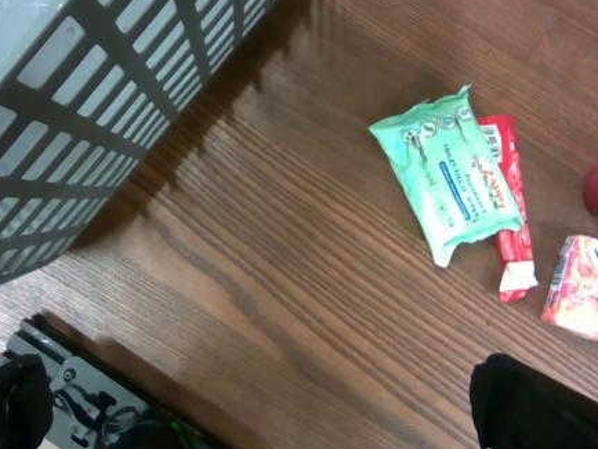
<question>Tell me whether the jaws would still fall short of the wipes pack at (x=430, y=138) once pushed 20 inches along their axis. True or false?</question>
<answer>False</answer>
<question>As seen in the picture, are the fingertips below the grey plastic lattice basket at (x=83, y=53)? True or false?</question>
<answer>True.</answer>
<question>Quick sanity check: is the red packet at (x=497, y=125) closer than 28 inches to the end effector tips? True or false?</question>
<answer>True</answer>
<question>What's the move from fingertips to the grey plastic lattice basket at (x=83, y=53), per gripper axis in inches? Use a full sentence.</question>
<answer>Relative to the gripper's fingertips, the grey plastic lattice basket at (x=83, y=53) is positioned 2.5 inches to the left, 2.2 inches up and 3.8 inches forward.</answer>
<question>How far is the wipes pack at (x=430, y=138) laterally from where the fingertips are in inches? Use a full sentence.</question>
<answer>The left-right offset of the wipes pack at (x=430, y=138) with respect to the end effector is 4.9 inches to the right.</answer>
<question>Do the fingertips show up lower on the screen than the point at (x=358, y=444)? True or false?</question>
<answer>False.</answer>
